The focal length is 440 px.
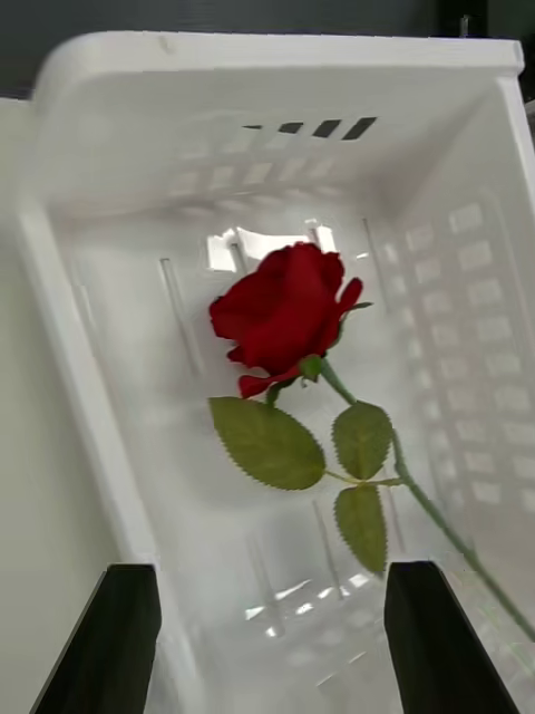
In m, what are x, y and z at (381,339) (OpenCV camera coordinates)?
(0.090, -0.014, 0.328)

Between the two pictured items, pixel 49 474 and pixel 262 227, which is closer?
pixel 49 474

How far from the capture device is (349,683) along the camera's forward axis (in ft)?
0.903

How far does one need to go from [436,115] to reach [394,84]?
56 millimetres

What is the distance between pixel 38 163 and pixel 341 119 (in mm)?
152

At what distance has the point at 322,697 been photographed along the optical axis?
269 millimetres

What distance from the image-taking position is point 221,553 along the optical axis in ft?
0.878

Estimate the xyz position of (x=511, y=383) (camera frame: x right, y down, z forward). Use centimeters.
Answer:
(16.6, 1.6, 29.0)

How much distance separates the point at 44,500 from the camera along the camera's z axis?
23.6 centimetres

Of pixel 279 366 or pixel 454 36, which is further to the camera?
pixel 454 36

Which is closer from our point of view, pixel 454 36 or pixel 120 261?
pixel 120 261

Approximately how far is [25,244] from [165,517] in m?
0.165

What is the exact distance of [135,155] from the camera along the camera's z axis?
202mm

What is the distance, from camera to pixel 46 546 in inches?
9.26

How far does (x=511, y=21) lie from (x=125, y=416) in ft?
5.542

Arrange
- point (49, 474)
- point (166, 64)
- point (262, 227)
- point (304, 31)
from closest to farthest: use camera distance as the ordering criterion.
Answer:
point (166, 64)
point (49, 474)
point (262, 227)
point (304, 31)

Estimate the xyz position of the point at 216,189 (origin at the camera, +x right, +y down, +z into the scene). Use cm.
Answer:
(-2.7, -10.1, 26.0)

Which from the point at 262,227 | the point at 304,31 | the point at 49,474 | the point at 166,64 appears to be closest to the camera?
the point at 166,64

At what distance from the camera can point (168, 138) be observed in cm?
19.9

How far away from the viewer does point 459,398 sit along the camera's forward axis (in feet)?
1.070

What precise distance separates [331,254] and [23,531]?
221mm

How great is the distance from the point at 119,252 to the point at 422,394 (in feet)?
0.791

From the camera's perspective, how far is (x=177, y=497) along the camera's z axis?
26.0cm
